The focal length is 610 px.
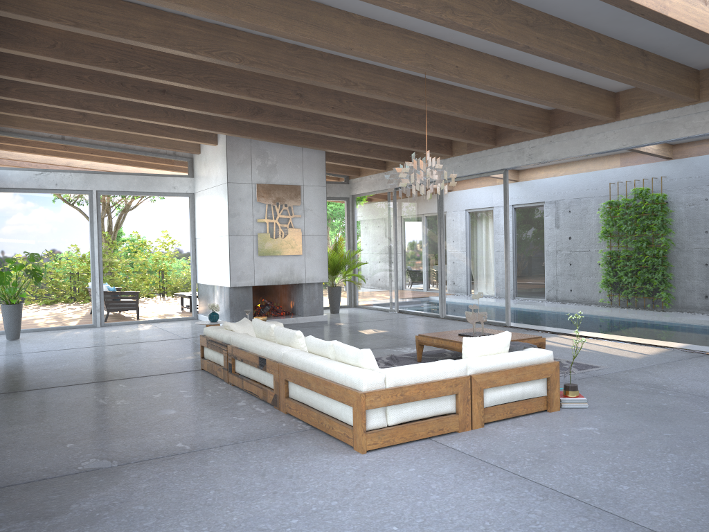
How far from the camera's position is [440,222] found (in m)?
12.2

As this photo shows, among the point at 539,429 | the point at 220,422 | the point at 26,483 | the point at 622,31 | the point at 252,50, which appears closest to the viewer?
the point at 26,483

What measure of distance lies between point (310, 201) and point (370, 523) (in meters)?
9.36

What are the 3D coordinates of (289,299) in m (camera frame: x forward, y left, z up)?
(12.72, 1.34, -0.70)

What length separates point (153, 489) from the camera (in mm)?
3648

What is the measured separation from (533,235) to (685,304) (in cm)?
428

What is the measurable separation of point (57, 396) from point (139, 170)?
727 cm

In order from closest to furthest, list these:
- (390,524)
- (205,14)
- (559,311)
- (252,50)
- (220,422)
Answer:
(390,524) → (220,422) → (205,14) → (252,50) → (559,311)

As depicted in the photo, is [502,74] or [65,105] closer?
[502,74]

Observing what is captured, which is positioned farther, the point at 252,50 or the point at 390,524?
the point at 252,50

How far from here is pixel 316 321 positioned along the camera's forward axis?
12.1 m

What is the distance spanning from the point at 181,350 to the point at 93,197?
4.76 metres

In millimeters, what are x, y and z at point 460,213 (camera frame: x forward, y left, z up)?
(11716, -2015, 997)

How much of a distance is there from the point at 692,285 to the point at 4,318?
499 inches

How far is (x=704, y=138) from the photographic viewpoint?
464 inches

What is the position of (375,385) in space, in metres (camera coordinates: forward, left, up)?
(4.28, -0.15, -0.83)

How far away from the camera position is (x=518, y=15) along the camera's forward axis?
5.98m

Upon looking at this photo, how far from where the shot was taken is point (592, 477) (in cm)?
368

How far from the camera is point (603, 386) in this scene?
6029mm

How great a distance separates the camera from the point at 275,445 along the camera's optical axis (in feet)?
14.5

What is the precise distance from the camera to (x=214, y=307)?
7645 millimetres

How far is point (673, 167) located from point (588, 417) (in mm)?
9225

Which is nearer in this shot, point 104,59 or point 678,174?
point 104,59
